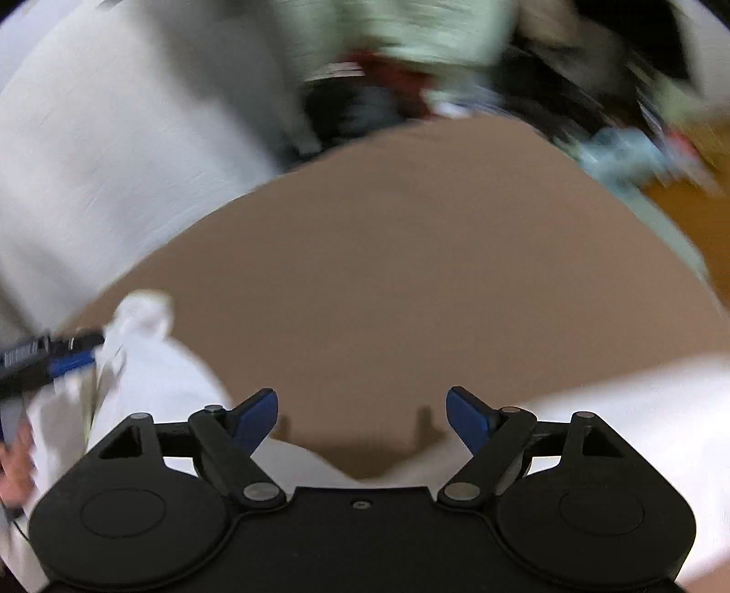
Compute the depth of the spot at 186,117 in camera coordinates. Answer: approx. 19.3 inches
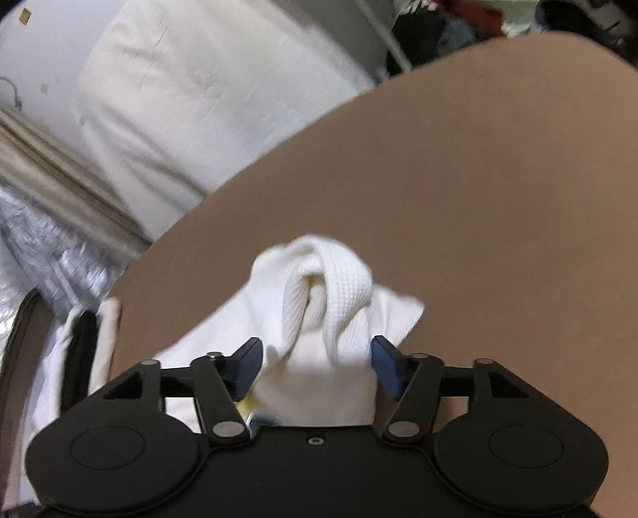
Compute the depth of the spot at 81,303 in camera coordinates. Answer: approx. 42.5 inches
